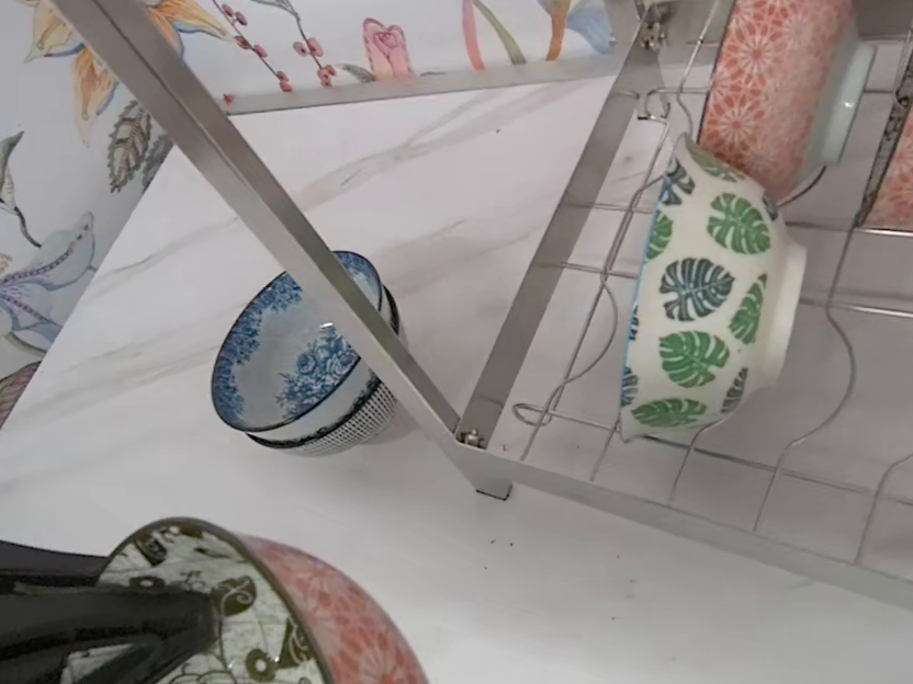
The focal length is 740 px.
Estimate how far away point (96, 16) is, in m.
0.189
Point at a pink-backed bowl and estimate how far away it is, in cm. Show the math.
Pixel: (792, 16)
Opposite edges: (719, 48), (826, 84)
Apparent size = √((826 − 719)² + (84 − 48)²) = 113 px
Physical size ≈ 4.6 cm
Distance from the camera = focal length × physical size / apparent size = 740 × 4.6 / 113 = 30.1 cm
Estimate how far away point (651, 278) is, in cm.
25.7
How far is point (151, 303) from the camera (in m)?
0.629
